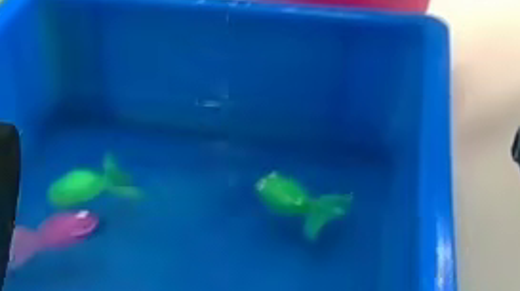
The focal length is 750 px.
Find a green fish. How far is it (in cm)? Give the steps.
Location: (280, 194)
Endpoints: (259, 195), (333, 218)
Span in pixels = sqrt((333 - 259)^2 + (218 - 195)^2) = 77 px
Real span ≈ 3.3 cm
Depth = focal length * real span / span in pixels = 750 * 3.3 / 77 = 32.1 cm
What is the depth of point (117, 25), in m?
0.35
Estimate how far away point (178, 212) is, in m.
0.32
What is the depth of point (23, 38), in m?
0.34
